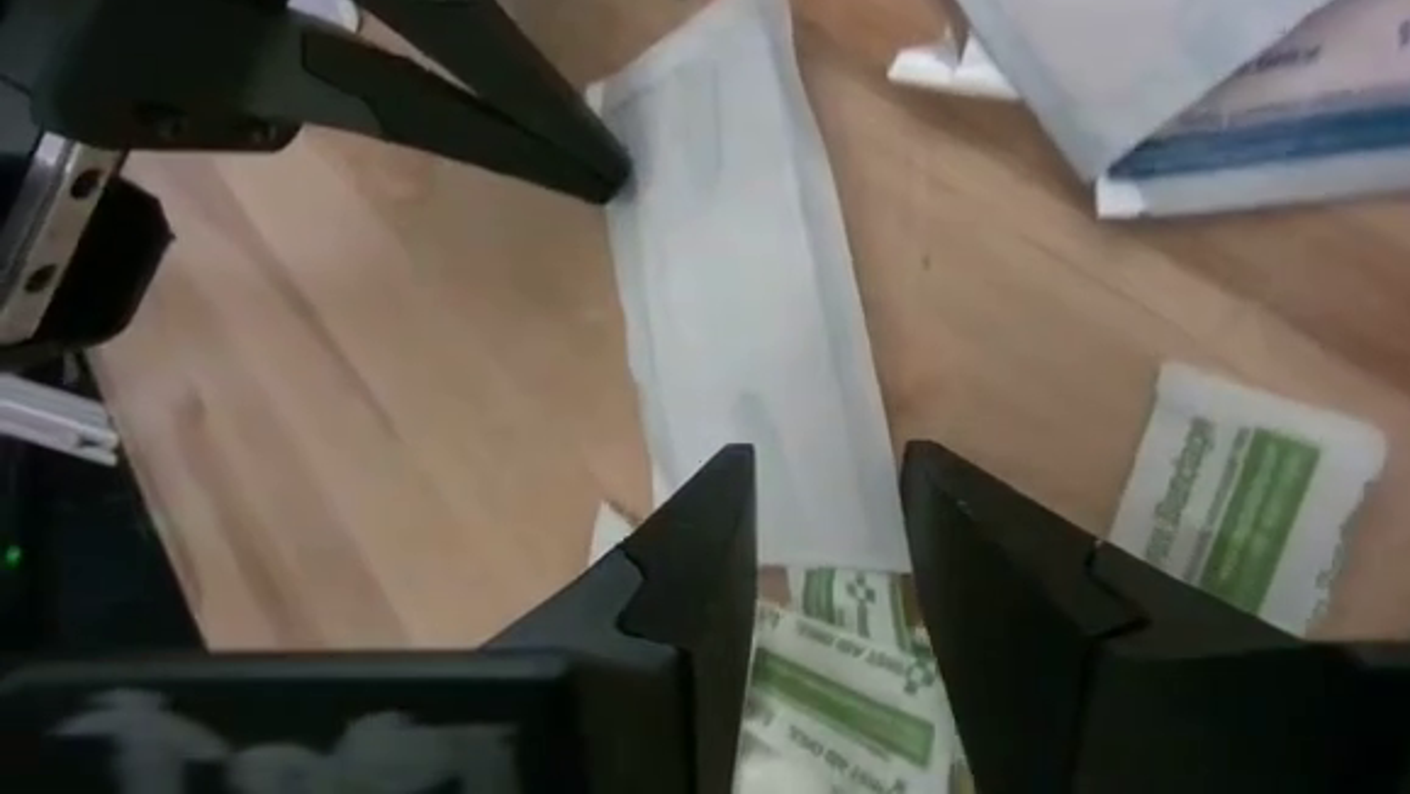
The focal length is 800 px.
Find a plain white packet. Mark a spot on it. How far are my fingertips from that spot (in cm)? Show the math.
Where the fingertips would meet: at (850, 489), depth ≈ 10.9 cm
Plain white packet: at (748, 347), depth ≈ 12.4 cm
Ahead = object depth - fingertip depth = 12.4 - 10.9 = 1.5 cm
Right of the fingertips ≈ -1.4 cm
Down from the fingertips ≈ -2.0 cm
Straight-line distance = √(ahead² + right² + down²) = √(1.5² + (-1.4)² + (-2.0)²) = 2.9 cm
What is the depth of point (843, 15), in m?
0.110
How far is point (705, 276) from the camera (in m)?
0.129
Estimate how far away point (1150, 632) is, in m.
0.062
